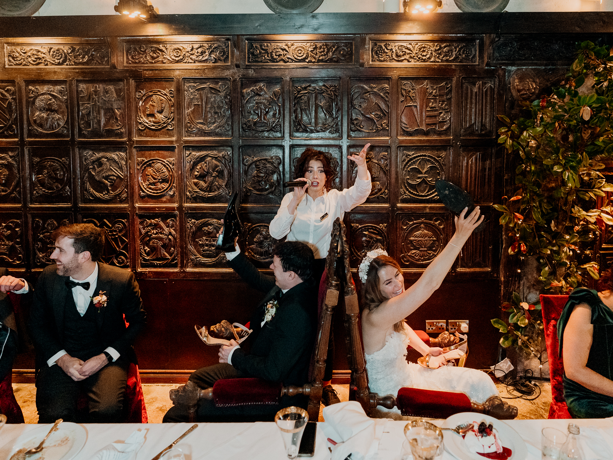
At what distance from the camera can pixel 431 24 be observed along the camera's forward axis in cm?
297

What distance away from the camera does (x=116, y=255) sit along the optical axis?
11.0ft

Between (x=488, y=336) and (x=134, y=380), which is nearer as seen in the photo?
(x=134, y=380)

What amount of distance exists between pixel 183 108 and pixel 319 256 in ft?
5.65

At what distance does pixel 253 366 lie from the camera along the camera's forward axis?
194 centimetres

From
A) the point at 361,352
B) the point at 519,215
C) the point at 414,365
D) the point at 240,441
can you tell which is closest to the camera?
the point at 240,441

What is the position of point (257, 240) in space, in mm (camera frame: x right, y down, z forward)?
(-426, 96, 3324)

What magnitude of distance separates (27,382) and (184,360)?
1.39m

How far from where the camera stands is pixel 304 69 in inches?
125

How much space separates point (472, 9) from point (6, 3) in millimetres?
3956

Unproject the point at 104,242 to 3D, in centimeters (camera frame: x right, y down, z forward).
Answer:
(-163, 10, 312)

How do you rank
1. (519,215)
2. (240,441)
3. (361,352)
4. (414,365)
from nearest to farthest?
1. (240,441)
2. (361,352)
3. (414,365)
4. (519,215)

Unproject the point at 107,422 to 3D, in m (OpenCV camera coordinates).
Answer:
(-1.14, 1.10, 2.21)

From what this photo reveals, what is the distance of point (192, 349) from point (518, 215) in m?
2.99

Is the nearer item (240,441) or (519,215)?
(240,441)

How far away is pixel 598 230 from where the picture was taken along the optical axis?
301cm

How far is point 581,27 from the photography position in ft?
9.51

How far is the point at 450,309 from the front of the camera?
3.32m

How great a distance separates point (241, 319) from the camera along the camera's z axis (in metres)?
3.42

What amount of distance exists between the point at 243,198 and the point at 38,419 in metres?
2.06

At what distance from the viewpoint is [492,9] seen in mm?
3122

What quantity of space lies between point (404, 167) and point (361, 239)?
72 cm

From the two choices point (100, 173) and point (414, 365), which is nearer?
point (414, 365)
